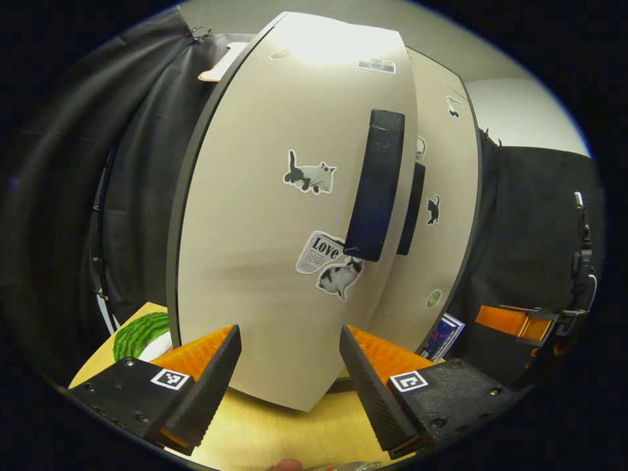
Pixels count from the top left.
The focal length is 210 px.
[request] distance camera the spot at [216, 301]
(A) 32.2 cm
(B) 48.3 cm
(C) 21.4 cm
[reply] C
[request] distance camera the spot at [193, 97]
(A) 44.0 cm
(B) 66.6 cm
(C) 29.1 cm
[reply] A
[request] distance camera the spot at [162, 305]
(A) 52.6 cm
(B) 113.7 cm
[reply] A
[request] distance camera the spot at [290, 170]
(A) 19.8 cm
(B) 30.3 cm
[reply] A
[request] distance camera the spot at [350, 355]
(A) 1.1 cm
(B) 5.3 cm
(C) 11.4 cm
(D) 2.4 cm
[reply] C
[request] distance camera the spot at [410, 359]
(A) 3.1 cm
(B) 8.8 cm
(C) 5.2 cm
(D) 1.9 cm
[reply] B
